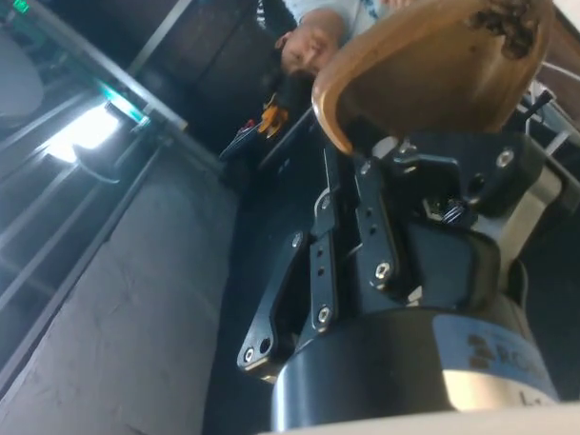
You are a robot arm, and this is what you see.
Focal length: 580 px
- Checking: how far is the point at (555, 127) from my camera right now?
- Approximately 1.47 m.
- Need depth of the point at (110, 9) from the camera.
- Approximately 3.49 m.
- How far is the point at (120, 311) beyond the point at (2, 309) as seen from the camera?
- Approximately 0.40 m.
- What's the 3D distance the point at (110, 9) to the point at (2, 309)?
- Approximately 2.11 m.
- What's the z-distance of the point at (58, 37) from the camera?
- Approximately 3.25 m.
- Tell me the distance between the camera and the point at (190, 361).
- Approximately 2.58 m.
